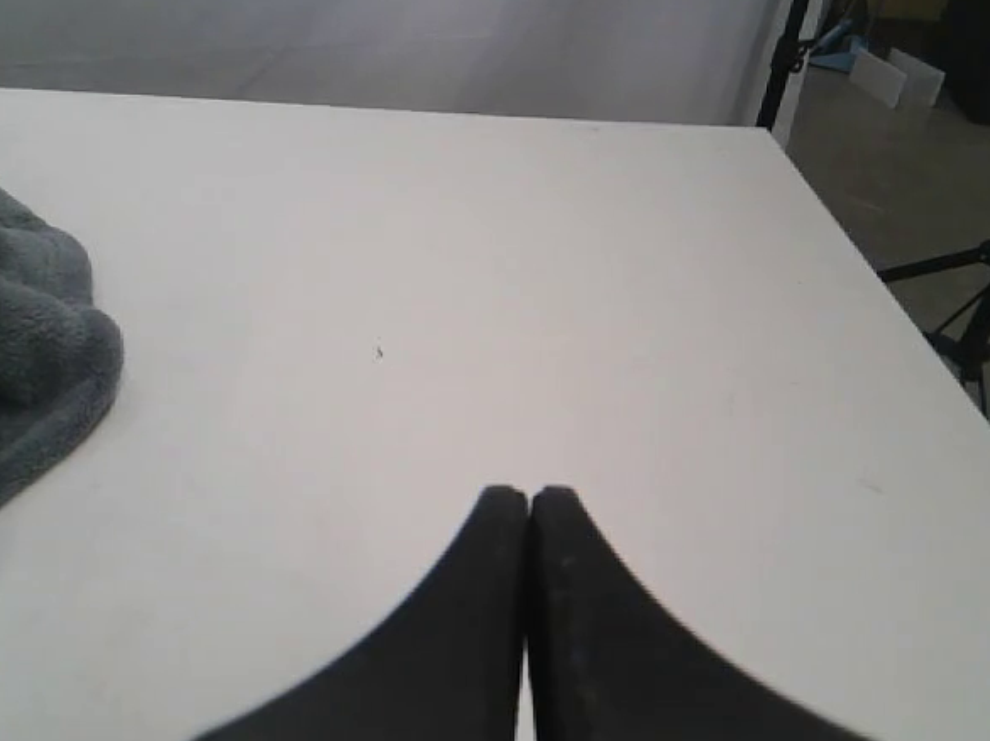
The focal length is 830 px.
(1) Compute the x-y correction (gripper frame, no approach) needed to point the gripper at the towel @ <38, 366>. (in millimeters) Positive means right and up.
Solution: [-189, -46]
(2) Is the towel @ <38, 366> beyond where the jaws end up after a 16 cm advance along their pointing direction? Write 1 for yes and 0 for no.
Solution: 1
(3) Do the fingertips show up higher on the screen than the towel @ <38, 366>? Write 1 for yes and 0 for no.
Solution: 0
